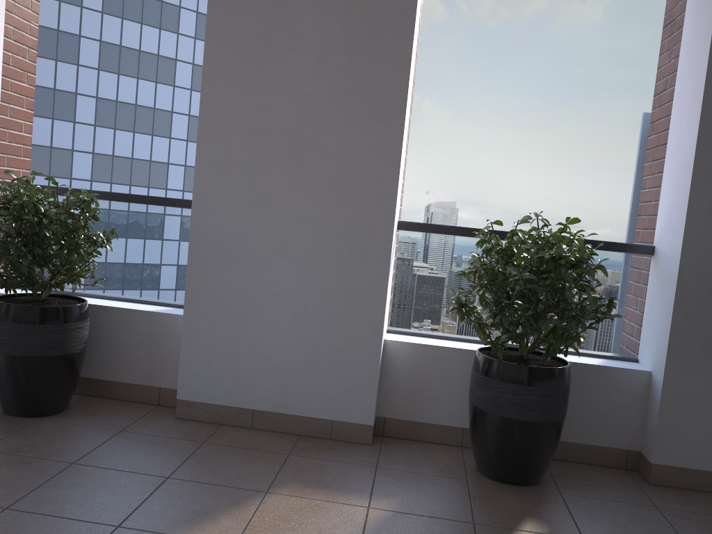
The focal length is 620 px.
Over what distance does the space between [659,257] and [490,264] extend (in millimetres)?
989

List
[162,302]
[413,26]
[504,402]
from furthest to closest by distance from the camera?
[162,302] → [413,26] → [504,402]

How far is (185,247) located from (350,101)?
1.24m

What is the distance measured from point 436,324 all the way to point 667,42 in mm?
1922

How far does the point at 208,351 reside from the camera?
3.07 meters

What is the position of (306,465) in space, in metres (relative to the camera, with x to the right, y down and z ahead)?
(-0.22, 0.87, 2.69)

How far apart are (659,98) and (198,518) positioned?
3.01 m

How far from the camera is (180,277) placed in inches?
135

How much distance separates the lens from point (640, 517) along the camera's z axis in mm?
2505

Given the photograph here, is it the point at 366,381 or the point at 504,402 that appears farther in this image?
the point at 366,381

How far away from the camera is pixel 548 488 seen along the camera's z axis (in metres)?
2.70

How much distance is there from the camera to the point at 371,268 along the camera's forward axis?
295 centimetres

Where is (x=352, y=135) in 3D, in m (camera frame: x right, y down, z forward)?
(-0.02, -0.62, 2.92)

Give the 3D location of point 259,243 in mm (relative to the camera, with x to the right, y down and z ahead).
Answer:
(-469, -113, 3002)

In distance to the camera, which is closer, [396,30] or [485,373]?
[485,373]

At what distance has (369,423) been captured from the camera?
3.00 meters

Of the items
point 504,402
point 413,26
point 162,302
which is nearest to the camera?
point 504,402

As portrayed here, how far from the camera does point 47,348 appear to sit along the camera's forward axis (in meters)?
2.86

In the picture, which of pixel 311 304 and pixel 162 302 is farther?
pixel 162 302

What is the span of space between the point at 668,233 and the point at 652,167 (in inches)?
19.2

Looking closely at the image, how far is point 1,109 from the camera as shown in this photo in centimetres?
350

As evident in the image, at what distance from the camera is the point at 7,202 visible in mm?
2936

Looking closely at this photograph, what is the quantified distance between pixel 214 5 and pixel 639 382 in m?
2.73
